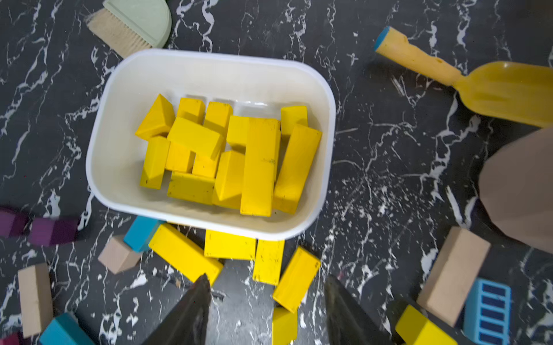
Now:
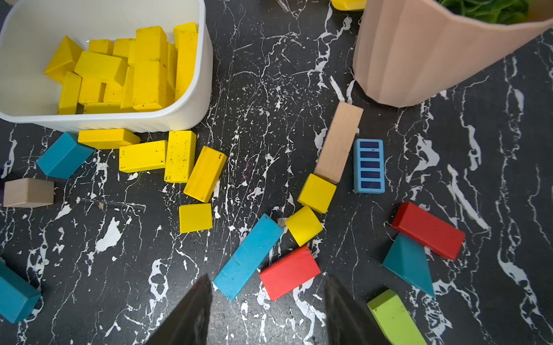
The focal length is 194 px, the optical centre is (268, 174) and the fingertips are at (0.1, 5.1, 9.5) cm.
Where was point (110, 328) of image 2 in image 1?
out of view
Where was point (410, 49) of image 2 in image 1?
out of view
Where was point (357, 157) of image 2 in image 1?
[476, 301]
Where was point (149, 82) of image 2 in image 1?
[261, 188]
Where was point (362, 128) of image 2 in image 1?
[485, 265]
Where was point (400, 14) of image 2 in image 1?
out of view
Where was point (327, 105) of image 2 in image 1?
[440, 221]
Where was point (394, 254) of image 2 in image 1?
out of view
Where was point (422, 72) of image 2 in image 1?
out of view
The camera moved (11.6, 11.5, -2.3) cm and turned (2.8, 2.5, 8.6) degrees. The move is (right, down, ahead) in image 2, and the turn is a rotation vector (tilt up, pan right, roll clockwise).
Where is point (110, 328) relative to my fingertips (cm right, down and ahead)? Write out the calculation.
Match in image 1: out of view, so can't triangulate
Depth ≈ 22.4 cm
Right of the camera ≈ -18.3 cm
Down from the camera ≈ 16.6 cm
Offset = (right, down, depth) − fingertips = (-18.3, 16.6, 22.4) − (0.1, 5.1, 9.5) = (-18.4, 11.5, 12.9) cm
If I closed now, would that point be between the fingertips? no
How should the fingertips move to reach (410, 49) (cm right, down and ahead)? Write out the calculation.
Match in image 1: out of view, so can't triangulate
Depth ≈ 15.7 cm
Right of the camera ≈ 11.6 cm
Down from the camera ≈ -9.5 cm
Offset = (right, down, depth) − fingertips = (11.6, -9.5, 15.7) − (0.1, 5.1, 9.5) = (11.5, -14.6, 6.2) cm
If I closed now, would that point be between the fingertips? no
